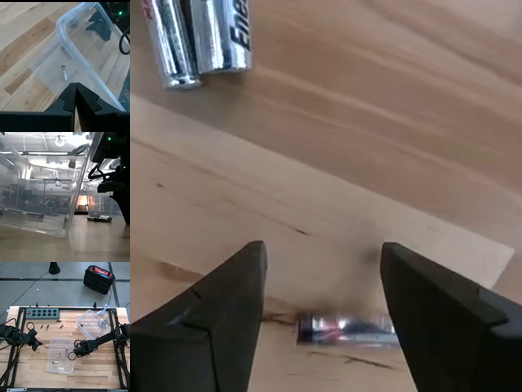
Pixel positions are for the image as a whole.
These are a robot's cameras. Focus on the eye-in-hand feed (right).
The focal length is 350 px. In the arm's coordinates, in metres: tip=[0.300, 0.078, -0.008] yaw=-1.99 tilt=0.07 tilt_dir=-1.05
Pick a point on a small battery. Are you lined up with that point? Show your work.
Small battery: at (344, 326)
Going straight down, the gripper lands at: (326, 249)
Error right in the image ≈ 0.007 m
Error up in the image ≈ -0.030 m
Image right, in the arm's axes = (cos(yaw), sin(yaw)) = (cos(-1.99), sin(-1.99)) = (-0.407, -0.913)
Image up, in the arm's axes = (-sin(yaw), cos(yaw)) = (0.913, -0.407)
Move = error right * image right + error up * image up = 0.007 * (-0.407, -0.913) + (-0.030) * (0.913, -0.407) = (-0.030, 0.006) m
Target = tip + move = (0.300, 0.078) + (-0.030, 0.006) = (0.270, 0.084) m
Length of the move = sqrt((-0.030)^2 + 0.006^2) = 0.031 m
Lined up (within 0.02 m)? 0.031 >= 0.02, so no
